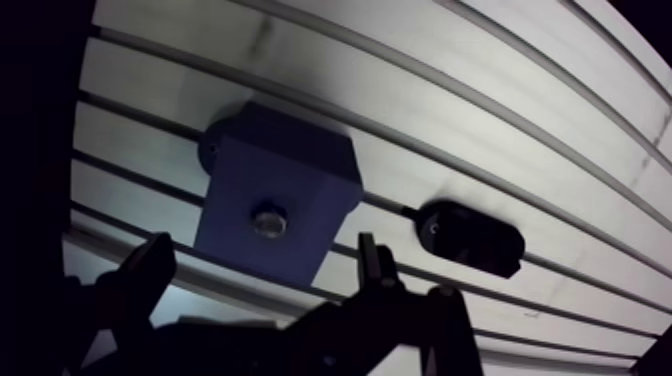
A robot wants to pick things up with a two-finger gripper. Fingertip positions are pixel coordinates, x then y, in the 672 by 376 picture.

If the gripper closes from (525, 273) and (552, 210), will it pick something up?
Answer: No

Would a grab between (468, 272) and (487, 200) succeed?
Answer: Yes

